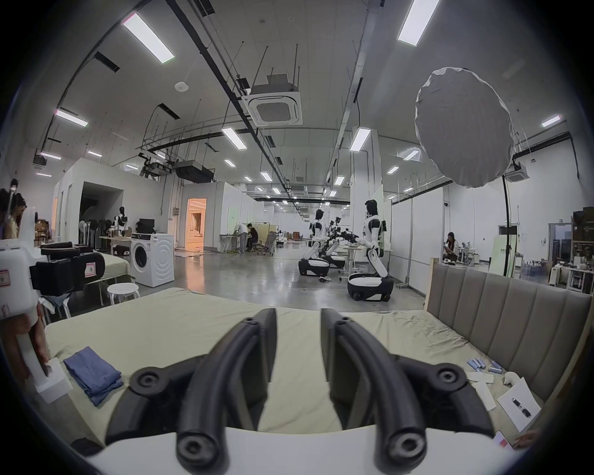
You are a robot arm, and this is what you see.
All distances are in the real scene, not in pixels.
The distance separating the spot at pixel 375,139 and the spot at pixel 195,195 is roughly 8.16 meters.
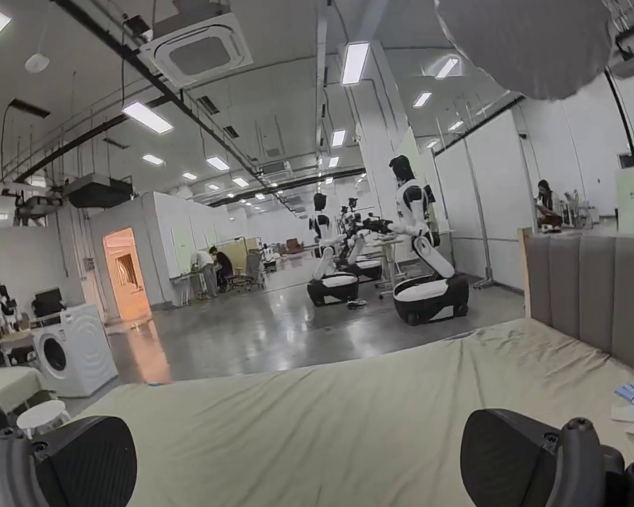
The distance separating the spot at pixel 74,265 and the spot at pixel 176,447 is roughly 7.90 meters.
